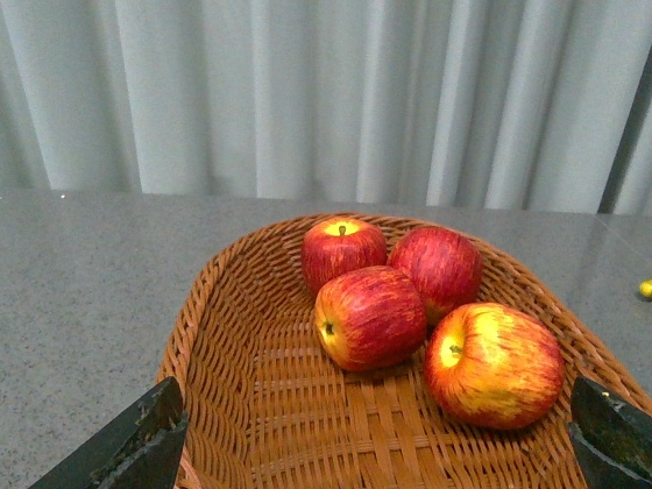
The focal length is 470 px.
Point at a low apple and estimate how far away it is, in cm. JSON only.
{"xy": [341, 245], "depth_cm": 33.8}
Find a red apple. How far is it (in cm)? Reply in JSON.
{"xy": [494, 367], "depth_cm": 23.5}
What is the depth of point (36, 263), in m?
0.463
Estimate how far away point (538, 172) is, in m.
0.653
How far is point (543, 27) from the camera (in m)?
0.538
